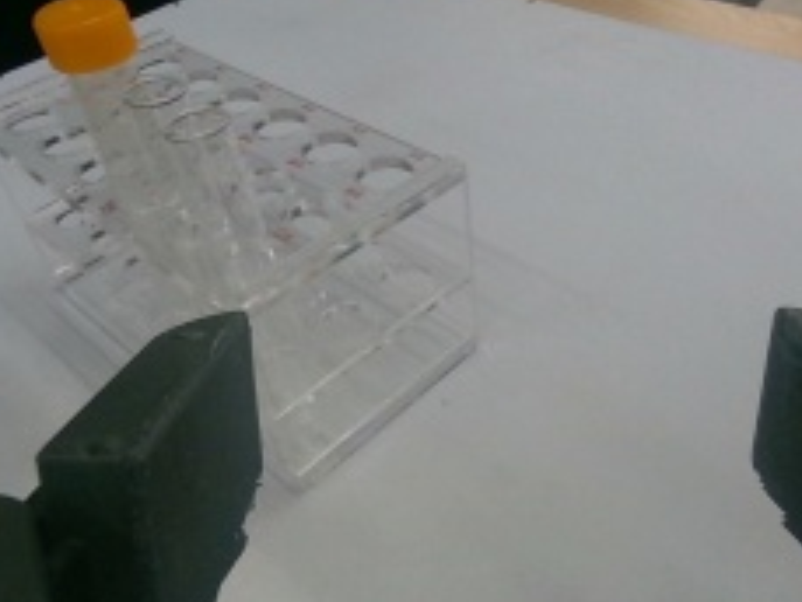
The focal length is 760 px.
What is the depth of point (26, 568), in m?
0.061
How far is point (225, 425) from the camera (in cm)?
9.0
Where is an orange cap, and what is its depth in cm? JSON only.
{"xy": [82, 26], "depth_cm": 17.2}
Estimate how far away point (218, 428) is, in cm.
8.8
